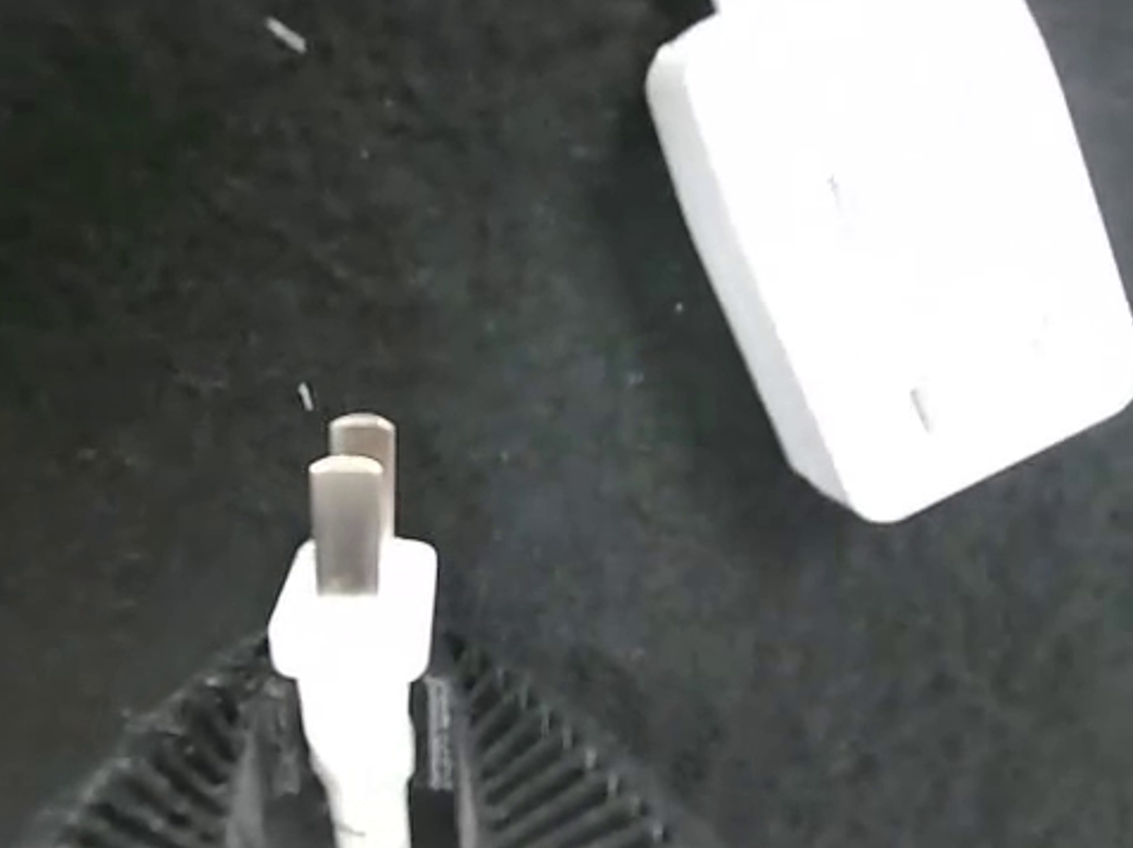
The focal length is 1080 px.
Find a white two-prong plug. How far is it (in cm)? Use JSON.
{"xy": [350, 625], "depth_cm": 10.7}
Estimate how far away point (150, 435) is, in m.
0.11
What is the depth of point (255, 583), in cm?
11.9
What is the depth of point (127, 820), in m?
0.09
